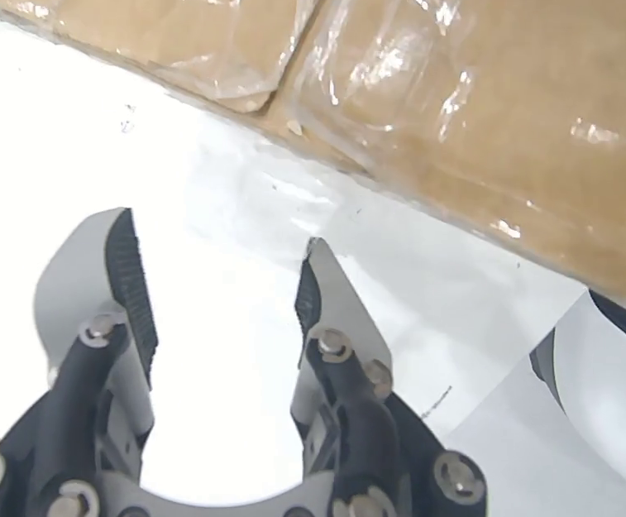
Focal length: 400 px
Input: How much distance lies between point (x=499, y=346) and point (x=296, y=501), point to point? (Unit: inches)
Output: around 8.6 inches
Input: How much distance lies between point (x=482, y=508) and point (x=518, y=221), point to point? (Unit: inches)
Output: around 2.0 inches
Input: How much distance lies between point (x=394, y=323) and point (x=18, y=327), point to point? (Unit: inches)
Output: around 14.5 inches
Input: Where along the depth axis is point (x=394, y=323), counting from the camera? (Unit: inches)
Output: around 10.4 inches
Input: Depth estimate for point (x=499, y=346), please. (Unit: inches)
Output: around 9.9 inches
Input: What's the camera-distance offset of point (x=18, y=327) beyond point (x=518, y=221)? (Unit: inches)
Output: around 10.8 inches
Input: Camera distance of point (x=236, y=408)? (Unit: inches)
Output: around 12.0 inches
